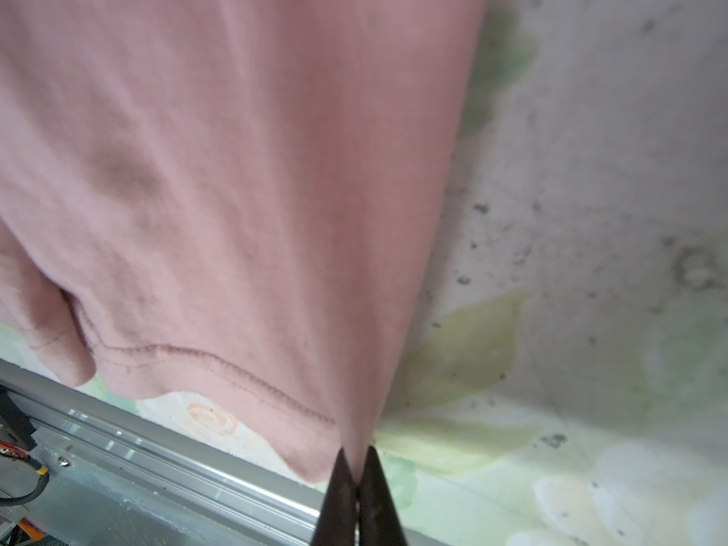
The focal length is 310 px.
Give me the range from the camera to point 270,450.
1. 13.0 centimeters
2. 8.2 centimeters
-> 1. 13.0 centimeters
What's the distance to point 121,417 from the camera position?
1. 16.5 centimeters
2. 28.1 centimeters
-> 1. 16.5 centimeters
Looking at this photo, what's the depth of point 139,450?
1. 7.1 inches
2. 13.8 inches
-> 1. 7.1 inches
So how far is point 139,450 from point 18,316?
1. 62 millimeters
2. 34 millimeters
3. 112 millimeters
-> 3. 112 millimeters
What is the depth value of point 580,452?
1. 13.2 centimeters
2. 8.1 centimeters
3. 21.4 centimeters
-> 2. 8.1 centimeters
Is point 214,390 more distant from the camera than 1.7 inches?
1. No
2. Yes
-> 2. Yes
